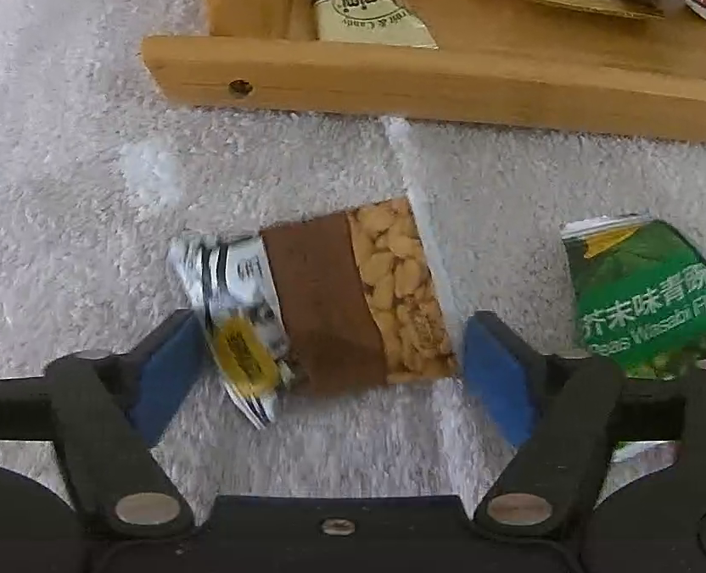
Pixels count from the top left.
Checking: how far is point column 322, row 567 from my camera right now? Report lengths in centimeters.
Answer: 5.8 centimeters
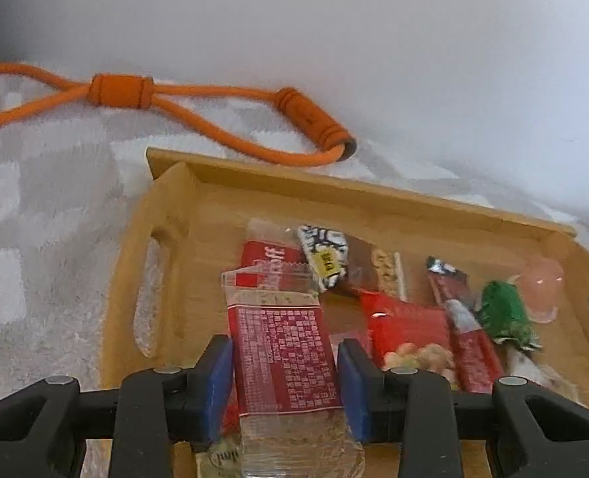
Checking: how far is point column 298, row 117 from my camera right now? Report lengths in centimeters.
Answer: 48.0 centimeters
